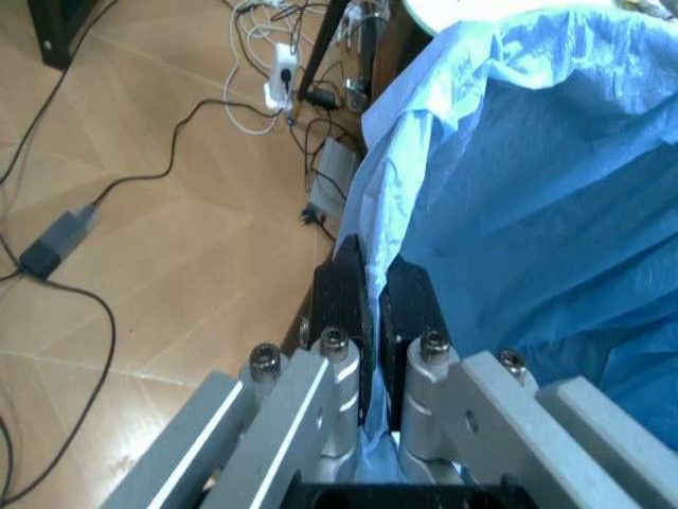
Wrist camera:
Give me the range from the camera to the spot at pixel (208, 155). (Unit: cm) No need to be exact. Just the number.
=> 108
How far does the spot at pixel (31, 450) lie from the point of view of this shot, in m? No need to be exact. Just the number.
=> 0.66
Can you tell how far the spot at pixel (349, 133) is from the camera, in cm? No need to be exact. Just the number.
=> 137
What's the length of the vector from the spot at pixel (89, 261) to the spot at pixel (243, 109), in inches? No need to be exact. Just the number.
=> 24
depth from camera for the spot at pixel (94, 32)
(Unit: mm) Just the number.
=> 1104
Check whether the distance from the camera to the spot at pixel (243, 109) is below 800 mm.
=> Nope.
